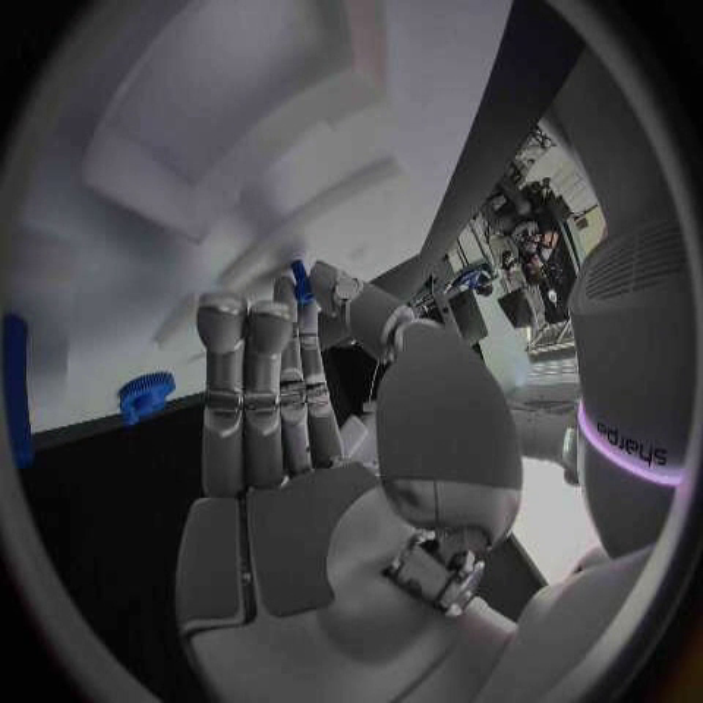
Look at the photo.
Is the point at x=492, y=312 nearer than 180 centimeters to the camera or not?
No.
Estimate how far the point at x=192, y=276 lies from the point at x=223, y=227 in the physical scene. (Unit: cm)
3.0 centimeters.
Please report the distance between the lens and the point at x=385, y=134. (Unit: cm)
6.5 centimeters.
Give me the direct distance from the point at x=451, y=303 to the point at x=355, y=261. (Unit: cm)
137.1 centimeters.
